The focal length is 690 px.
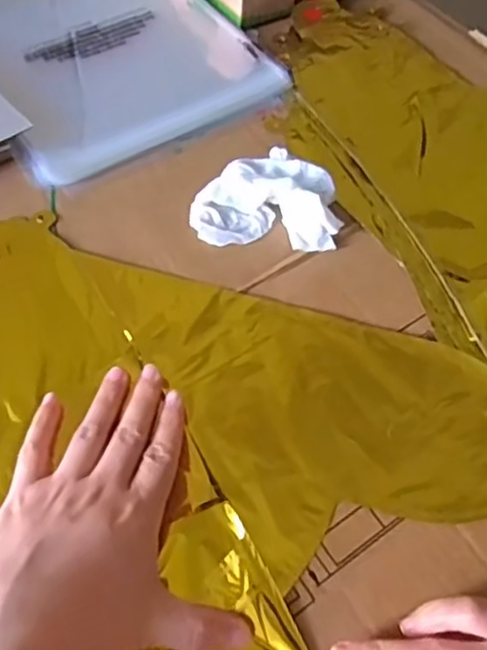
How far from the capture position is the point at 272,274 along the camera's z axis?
0.442m

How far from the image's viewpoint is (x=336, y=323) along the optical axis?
0.424 m

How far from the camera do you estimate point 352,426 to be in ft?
1.279

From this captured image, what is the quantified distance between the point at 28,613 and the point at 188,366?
0.158m

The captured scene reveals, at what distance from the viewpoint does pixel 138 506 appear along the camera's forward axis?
1.102ft

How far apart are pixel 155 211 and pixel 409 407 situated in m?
0.207

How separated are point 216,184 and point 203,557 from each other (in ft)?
0.770

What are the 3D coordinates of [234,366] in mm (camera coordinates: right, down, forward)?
(-5, 24, 404)

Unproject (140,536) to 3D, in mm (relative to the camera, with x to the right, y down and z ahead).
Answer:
(-49, 99, 331)

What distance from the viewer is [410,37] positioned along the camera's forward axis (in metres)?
0.588

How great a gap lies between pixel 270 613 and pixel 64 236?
259 millimetres

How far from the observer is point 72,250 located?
0.442m

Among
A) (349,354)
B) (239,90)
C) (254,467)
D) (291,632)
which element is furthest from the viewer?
(239,90)

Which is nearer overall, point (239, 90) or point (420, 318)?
point (420, 318)

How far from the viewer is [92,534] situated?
0.319m

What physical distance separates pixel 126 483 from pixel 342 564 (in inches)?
4.54

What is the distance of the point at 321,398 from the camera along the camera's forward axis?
0.399 meters

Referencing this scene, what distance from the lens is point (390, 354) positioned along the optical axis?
0.418 meters

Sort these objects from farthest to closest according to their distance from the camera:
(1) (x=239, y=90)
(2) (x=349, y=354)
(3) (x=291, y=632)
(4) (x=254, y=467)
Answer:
(1) (x=239, y=90)
(2) (x=349, y=354)
(4) (x=254, y=467)
(3) (x=291, y=632)

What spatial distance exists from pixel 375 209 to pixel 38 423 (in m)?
0.263

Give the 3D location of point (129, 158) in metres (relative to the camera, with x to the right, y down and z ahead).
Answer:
(-0.083, -0.122, 0.497)

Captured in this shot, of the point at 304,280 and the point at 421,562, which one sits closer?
the point at 421,562

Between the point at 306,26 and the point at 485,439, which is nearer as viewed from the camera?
the point at 485,439
